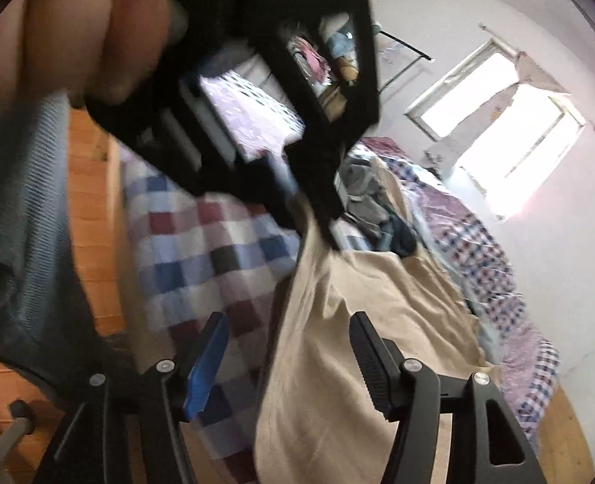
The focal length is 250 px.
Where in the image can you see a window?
[505,131]

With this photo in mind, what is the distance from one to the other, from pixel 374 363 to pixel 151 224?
0.636 ft

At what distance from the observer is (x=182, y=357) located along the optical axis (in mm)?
75

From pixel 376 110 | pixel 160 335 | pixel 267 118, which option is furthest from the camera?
pixel 267 118

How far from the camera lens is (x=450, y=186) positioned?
1.292 metres

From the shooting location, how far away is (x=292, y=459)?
0.120 m

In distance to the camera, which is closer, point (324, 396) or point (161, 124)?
point (161, 124)

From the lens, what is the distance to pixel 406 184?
96.6 centimetres

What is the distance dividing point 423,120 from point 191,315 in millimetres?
1829

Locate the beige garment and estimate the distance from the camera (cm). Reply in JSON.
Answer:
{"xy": [376, 302], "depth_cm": 26.3}

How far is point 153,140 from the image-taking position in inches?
3.73

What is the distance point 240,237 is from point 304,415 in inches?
6.04

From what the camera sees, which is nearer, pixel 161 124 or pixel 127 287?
pixel 161 124

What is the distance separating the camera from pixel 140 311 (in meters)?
0.154

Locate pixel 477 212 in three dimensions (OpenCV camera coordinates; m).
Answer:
(1.075, -0.186, 1.196)

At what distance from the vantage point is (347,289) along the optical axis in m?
0.243

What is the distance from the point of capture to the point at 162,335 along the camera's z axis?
148mm

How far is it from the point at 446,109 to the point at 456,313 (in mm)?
1578

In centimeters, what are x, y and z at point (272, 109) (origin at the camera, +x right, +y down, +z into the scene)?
(-6.0, -33.8, 56.9)
